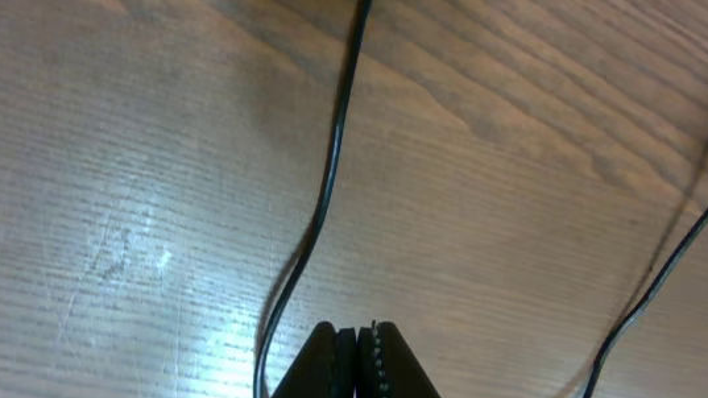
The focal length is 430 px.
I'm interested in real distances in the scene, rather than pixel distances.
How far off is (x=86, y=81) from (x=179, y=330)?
0.119 m

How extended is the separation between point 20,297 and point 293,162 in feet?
0.435

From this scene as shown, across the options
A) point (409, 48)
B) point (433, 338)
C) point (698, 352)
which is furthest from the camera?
point (698, 352)

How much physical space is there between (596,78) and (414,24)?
10.8 centimetres

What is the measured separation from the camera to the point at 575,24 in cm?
21.6

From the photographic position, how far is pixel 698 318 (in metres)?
0.297

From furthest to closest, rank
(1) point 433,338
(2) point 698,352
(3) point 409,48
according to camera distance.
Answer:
1. (2) point 698,352
2. (1) point 433,338
3. (3) point 409,48

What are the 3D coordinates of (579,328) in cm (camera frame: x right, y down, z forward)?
(14.4, 8.3, 27.2)

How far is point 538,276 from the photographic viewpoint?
25.2cm

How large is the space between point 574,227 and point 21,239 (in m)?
0.278

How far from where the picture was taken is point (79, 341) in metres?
0.198

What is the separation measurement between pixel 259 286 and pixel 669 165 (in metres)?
0.249

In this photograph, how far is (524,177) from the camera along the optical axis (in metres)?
0.232

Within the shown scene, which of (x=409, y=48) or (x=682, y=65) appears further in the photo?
(x=682, y=65)

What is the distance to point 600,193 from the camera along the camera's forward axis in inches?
9.75

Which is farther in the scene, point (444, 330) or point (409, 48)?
point (444, 330)

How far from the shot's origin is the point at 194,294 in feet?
0.673

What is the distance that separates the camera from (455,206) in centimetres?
22.7

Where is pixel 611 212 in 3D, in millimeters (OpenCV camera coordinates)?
(154, 8, 253)

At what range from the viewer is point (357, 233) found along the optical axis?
217mm

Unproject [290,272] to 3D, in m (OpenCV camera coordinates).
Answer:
(-0.031, 0.036, 0.214)

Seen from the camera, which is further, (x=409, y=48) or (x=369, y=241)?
(x=369, y=241)
